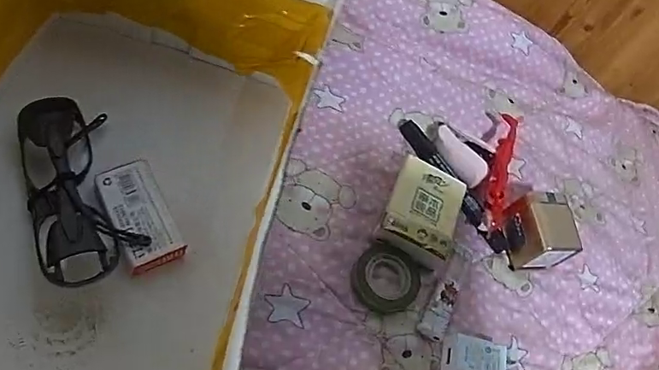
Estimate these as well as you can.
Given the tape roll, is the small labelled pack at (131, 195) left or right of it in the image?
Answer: left
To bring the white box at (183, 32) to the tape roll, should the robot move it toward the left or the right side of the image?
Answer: right
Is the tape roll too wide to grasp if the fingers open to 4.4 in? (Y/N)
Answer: N
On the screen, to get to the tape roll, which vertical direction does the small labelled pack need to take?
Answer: down
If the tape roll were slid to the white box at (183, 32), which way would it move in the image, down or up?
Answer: up
